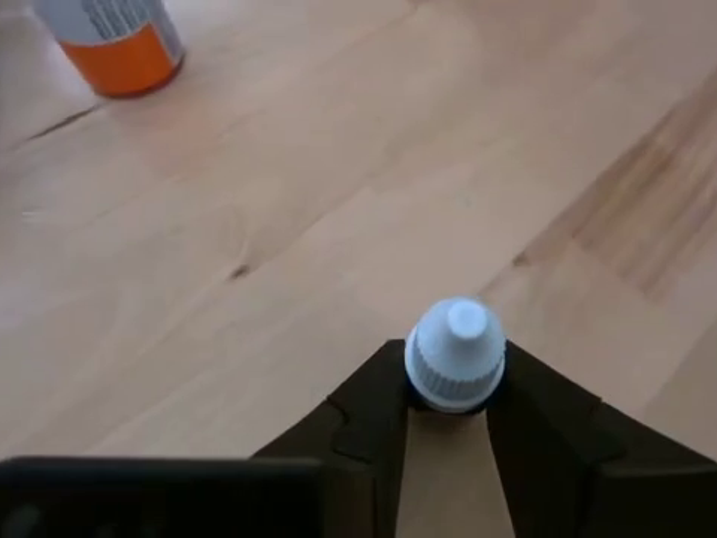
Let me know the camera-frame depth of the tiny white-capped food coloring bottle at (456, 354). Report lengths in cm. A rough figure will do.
Approximately 8 cm

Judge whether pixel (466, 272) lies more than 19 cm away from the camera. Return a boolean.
False

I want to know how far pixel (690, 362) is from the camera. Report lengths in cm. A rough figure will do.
Approximately 11 cm

